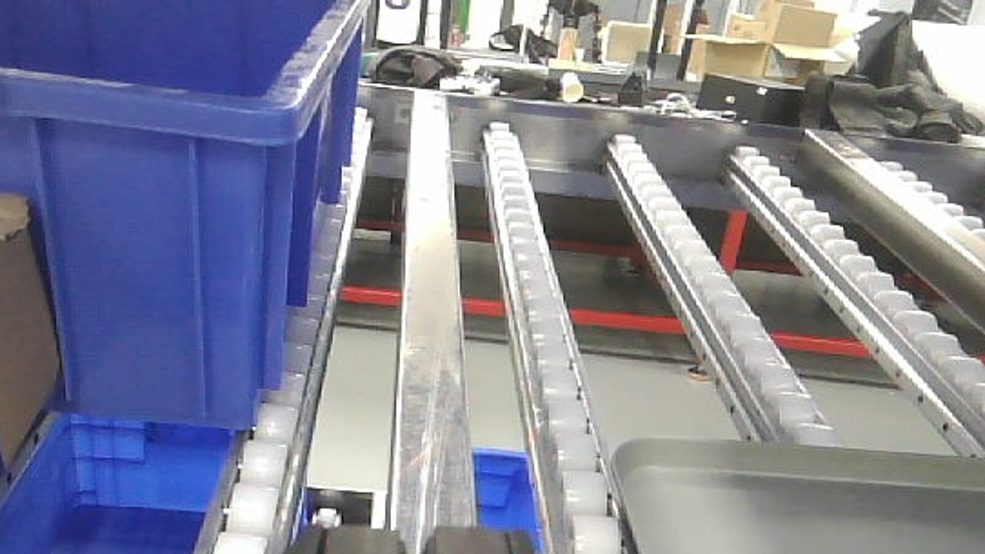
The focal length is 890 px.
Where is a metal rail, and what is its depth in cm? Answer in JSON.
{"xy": [938, 376], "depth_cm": 62.6}
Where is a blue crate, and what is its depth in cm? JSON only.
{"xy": [171, 135], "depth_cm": 36.3}
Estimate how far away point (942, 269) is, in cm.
80.6
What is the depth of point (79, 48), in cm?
73.3
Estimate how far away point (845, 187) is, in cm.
101.2
